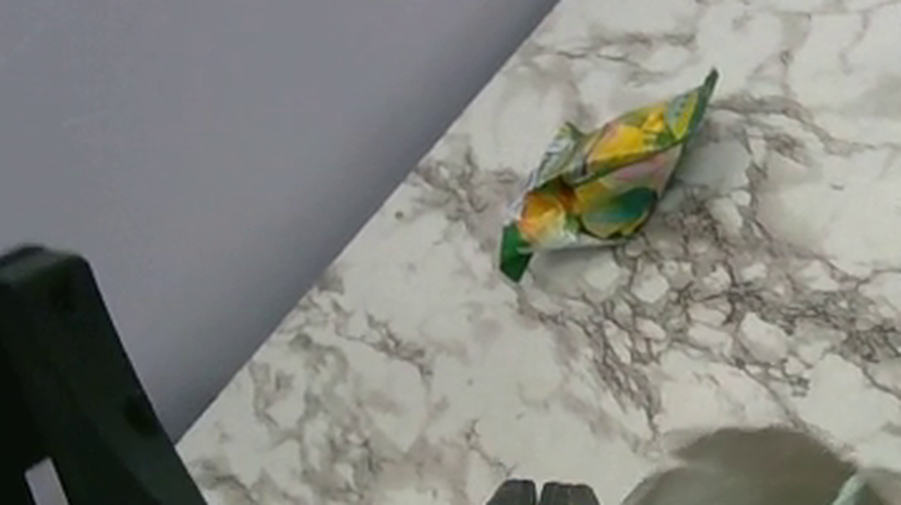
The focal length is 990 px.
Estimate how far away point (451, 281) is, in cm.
72.7
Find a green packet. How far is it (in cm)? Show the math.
Position in the image: (596, 186)
Edges: (593, 130), (632, 233)
Span in the image = √((632 − 593)² + (233 − 130)²) = 110 px
True span ≈ 7.3 cm
Depth = focal length × true span / span in the image = 990 × 7.3 / 110 = 65.7 cm
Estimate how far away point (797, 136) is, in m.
0.63
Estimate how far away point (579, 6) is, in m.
0.82
